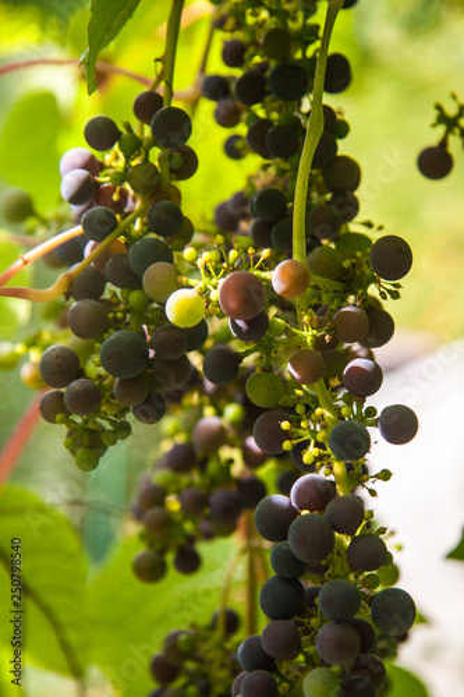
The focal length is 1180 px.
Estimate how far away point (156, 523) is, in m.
0.432
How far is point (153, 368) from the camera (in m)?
0.346
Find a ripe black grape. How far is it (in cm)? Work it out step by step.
Location: (311, 538)
Opposite edges: (308, 513), (314, 562)
Apparent span = √((314 - 308)² + (562 - 513)²) = 49 px
True span ≈ 1.3 cm
Distance = focal length · true span / apparent span = 1180 · 1.3 / 49 = 31.3 cm
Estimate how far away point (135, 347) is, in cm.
33.4
